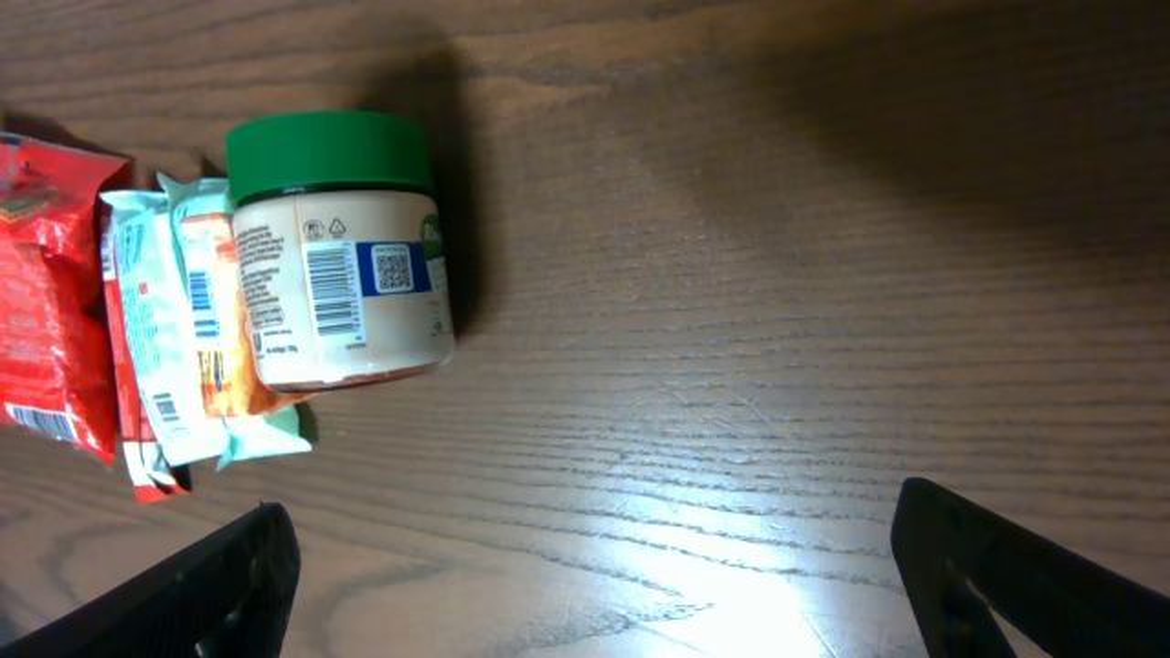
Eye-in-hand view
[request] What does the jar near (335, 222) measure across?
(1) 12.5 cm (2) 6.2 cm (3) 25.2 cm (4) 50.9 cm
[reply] (2)
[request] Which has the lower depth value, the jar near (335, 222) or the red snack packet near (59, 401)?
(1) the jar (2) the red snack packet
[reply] (1)
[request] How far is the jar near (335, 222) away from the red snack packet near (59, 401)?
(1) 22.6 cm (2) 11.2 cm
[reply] (1)
